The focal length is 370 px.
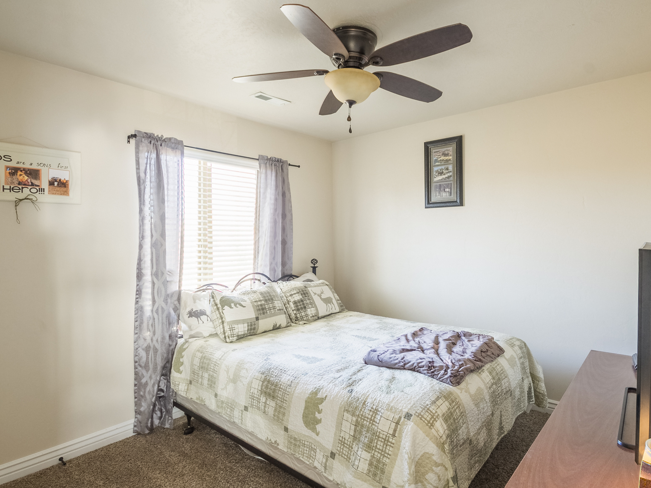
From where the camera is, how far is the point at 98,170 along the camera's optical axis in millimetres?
2747

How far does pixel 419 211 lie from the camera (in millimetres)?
3808

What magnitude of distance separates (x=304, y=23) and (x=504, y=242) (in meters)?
2.55

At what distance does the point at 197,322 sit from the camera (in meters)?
2.99

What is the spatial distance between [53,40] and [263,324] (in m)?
2.26

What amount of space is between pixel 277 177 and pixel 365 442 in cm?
276

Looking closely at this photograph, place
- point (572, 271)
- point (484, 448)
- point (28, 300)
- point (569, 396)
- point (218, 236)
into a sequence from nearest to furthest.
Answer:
point (569, 396) → point (484, 448) → point (28, 300) → point (572, 271) → point (218, 236)

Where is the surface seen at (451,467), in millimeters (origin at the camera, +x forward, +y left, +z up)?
(1634, -559, -987)

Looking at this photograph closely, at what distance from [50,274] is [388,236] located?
9.73ft

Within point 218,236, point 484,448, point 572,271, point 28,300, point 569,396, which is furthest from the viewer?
point 218,236

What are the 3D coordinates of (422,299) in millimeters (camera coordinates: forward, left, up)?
(3803, -1005, -569)

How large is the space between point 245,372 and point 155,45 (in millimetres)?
2049

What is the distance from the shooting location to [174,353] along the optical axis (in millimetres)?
2962

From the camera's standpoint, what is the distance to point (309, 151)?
14.2 ft

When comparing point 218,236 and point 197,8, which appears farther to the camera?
point 218,236

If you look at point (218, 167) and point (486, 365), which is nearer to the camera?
point (486, 365)

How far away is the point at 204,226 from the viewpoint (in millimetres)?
3389

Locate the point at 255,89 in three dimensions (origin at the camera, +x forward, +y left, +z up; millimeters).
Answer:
(2887, 532, 1188)

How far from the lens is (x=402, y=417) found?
1673 mm

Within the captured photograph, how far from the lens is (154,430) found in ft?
9.61

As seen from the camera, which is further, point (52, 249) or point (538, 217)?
point (538, 217)

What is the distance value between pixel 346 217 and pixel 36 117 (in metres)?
2.96

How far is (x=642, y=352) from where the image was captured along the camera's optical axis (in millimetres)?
1037
